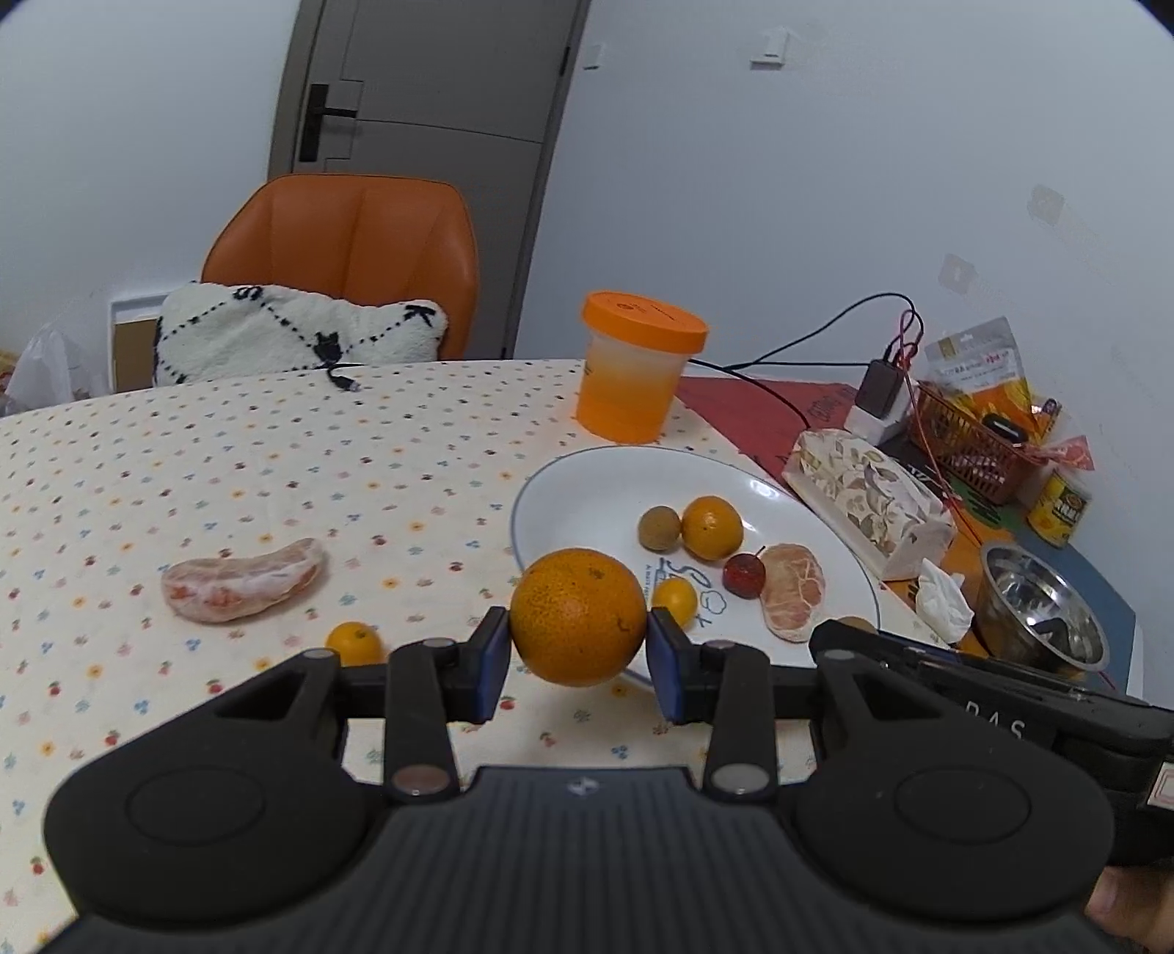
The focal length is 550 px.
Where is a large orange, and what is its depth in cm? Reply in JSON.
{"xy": [577, 607], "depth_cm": 13.6}
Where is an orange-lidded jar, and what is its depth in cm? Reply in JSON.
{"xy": [642, 346], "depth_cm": 39.3}
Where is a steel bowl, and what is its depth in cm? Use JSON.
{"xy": [1029, 604], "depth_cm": 33.2}
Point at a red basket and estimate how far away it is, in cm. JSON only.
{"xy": [963, 448], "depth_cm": 59.1}
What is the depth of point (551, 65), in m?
1.339
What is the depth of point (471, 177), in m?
1.465
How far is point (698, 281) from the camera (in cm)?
113.5
